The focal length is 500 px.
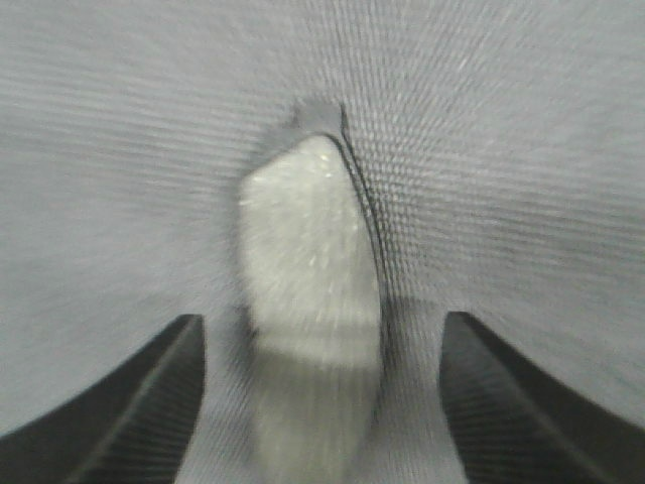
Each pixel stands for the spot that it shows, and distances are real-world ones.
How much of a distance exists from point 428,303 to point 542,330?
33mm

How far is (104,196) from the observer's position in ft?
0.491

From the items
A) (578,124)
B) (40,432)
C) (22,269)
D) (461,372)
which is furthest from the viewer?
(22,269)

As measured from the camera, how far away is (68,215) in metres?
0.153

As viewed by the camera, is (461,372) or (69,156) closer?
(461,372)

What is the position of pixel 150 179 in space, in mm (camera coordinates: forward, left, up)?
(147, 51, 13)

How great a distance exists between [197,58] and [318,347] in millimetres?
91

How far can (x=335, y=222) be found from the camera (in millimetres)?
143

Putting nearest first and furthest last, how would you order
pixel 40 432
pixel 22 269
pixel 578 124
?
pixel 40 432 < pixel 578 124 < pixel 22 269

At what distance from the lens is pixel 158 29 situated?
135 mm

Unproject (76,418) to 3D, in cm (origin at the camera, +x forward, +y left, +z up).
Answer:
(7.6, 3.7, -2.9)

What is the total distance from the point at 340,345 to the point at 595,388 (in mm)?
76

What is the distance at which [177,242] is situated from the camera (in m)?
0.151

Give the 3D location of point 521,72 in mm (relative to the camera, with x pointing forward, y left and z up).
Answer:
(128, -50, 39)

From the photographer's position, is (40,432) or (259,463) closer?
(40,432)

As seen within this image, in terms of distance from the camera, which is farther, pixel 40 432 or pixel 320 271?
pixel 320 271

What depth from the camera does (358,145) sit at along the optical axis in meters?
0.137

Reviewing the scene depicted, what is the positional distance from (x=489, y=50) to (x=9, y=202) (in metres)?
0.145

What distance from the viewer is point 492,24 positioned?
0.412 ft

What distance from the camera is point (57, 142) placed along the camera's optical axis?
14.7cm

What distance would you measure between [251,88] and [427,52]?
1.87 inches

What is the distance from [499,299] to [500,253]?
0.014 meters

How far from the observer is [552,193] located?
135mm
